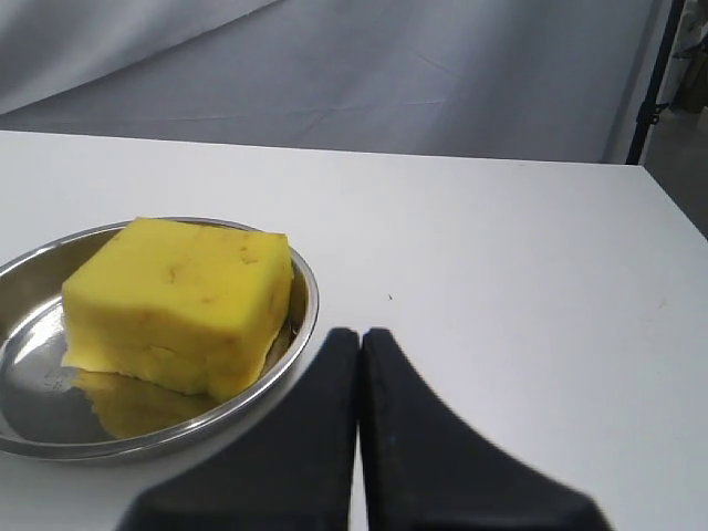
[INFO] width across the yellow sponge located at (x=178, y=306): 13.6cm
